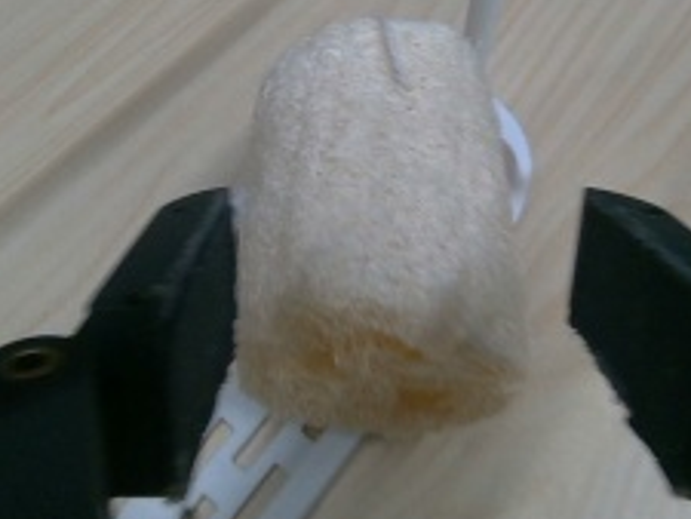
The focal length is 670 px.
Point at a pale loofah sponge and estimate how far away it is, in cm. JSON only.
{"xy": [382, 305], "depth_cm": 12.2}
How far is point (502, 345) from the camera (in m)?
0.130
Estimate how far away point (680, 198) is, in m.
0.206
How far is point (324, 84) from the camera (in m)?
0.151
